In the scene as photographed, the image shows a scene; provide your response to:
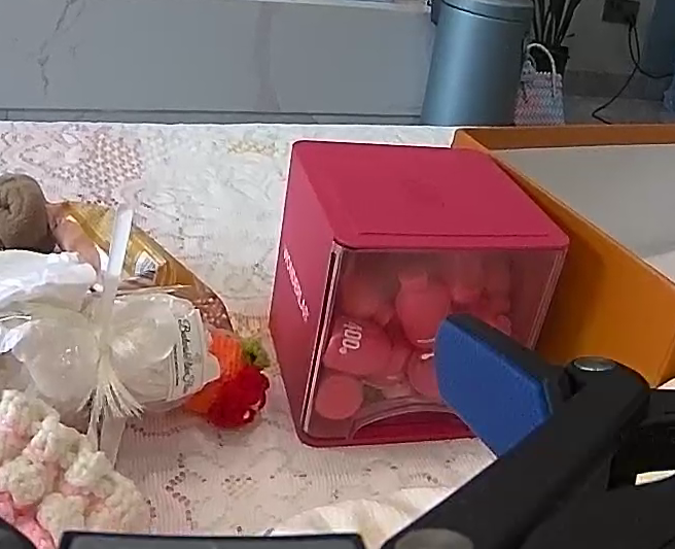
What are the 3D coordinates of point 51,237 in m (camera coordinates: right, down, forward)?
(-0.168, -0.019, 0.432)

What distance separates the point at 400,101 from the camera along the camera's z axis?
2.021 m

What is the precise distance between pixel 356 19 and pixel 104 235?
157.5 centimetres

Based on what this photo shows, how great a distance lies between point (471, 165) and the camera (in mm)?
417

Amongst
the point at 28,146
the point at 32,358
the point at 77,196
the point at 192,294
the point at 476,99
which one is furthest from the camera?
the point at 476,99

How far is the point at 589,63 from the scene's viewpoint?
2.499m

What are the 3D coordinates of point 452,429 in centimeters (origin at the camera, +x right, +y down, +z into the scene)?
(6.0, 8.0, 39.0)

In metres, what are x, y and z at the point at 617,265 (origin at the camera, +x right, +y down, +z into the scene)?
(0.134, -0.001, 0.349)

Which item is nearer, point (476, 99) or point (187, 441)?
point (187, 441)

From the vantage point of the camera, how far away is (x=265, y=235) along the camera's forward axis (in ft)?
1.797

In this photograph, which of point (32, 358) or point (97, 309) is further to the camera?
point (97, 309)

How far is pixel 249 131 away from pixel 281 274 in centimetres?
33.0

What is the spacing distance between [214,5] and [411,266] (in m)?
1.558

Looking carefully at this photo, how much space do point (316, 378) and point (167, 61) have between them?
5.116ft

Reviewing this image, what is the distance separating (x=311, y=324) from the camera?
35.3 centimetres

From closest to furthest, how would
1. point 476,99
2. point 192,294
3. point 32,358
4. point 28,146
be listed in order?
point 32,358
point 192,294
point 28,146
point 476,99

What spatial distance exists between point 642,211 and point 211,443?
0.391m

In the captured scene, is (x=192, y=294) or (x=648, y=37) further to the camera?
(x=648, y=37)

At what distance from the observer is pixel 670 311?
32.2 cm

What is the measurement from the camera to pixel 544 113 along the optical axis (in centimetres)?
205.0

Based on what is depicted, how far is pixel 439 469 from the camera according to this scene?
0.371 m

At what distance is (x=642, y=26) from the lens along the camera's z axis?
248.7 centimetres

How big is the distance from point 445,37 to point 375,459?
1641mm
